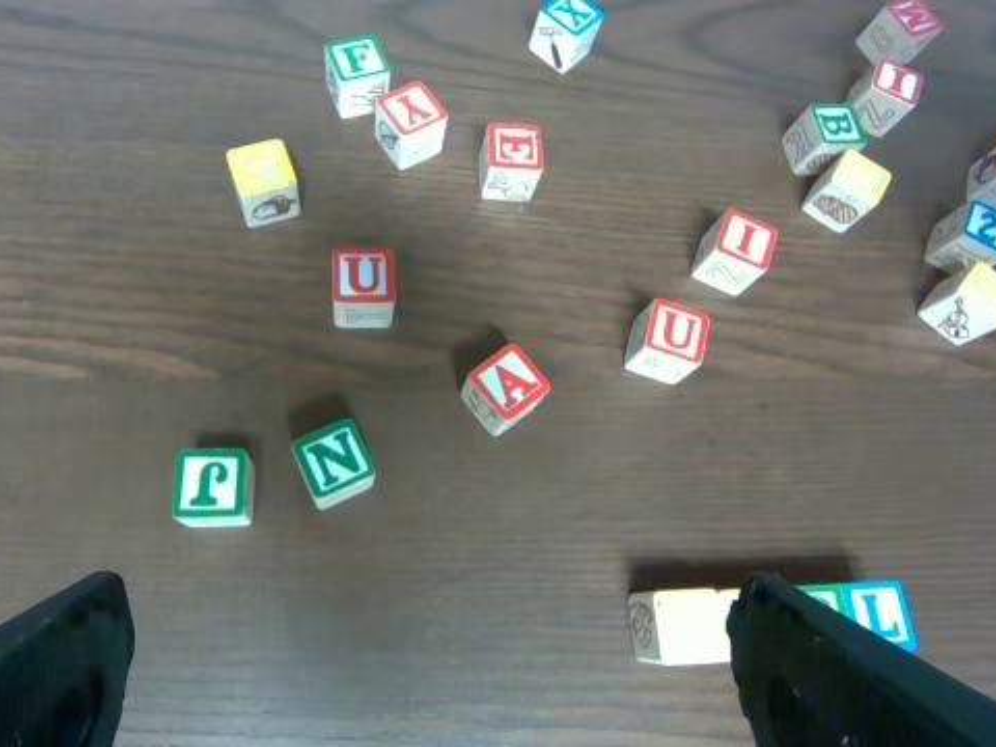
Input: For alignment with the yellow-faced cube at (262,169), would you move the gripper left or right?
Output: It's left for the yellow-faced cube at (262,169).
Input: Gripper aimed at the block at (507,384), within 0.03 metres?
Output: no
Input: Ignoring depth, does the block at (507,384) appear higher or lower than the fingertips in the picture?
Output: In the picture, the block at (507,384) appears higher than the fingertips.
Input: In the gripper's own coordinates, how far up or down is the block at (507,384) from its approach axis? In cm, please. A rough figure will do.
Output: For the arm to point straight at the block at (507,384), its up/down shift in the gripper's frame is 7 centimetres down.
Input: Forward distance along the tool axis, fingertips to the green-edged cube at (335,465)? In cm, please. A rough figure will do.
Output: The green-edged cube at (335,465) is 18 centimetres ahead.
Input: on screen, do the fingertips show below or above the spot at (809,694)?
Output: The fingertips appear above the spot at (809,694) in the shot.
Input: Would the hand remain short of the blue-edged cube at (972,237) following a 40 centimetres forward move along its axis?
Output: no
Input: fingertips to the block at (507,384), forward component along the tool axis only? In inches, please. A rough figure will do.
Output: Approximately 9 inches.
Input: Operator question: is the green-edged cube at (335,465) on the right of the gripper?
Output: no
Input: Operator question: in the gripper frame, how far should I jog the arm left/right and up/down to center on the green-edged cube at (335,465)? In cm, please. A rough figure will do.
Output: Shift 4 centimetres to the left and 10 centimetres down.
